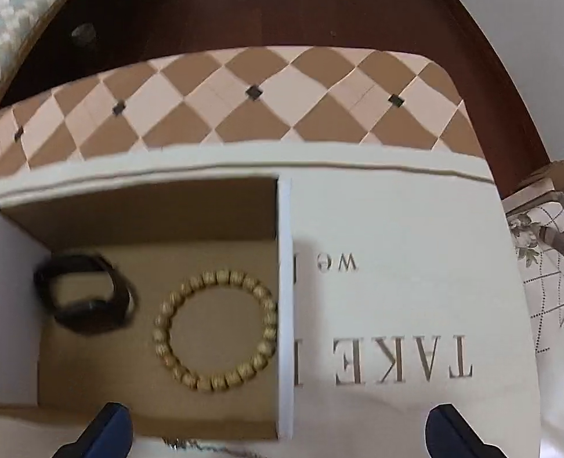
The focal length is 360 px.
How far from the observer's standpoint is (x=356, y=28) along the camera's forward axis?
104.5 centimetres

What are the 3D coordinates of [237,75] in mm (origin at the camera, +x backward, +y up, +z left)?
(-300, 140, 39)

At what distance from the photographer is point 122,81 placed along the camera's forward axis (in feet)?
0.995

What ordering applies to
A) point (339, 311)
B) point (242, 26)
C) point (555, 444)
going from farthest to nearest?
point (242, 26), point (555, 444), point (339, 311)

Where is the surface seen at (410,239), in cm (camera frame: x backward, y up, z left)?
(-23.5, -0.5, -8.8)

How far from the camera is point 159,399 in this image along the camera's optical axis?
18.9cm

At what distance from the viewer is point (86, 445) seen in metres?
0.070

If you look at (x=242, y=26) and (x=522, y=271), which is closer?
(x=522, y=271)

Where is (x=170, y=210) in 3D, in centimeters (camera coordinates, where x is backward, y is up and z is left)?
(-19.6, 1.2, 6.2)

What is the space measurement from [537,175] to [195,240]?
0.548m

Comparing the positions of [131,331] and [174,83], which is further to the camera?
[174,83]

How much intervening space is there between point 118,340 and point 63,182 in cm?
14.5

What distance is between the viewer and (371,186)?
0.252 meters

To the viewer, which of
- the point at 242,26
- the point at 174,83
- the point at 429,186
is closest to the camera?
the point at 429,186

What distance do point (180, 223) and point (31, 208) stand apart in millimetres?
94

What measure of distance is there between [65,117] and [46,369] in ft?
0.754

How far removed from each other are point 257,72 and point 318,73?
0.053m

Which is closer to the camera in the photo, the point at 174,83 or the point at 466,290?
the point at 466,290

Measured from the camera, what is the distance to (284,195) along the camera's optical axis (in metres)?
0.167

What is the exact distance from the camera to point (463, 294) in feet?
0.720

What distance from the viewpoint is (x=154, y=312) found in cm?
21.1

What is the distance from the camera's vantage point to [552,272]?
487 millimetres

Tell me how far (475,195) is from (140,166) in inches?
10.18
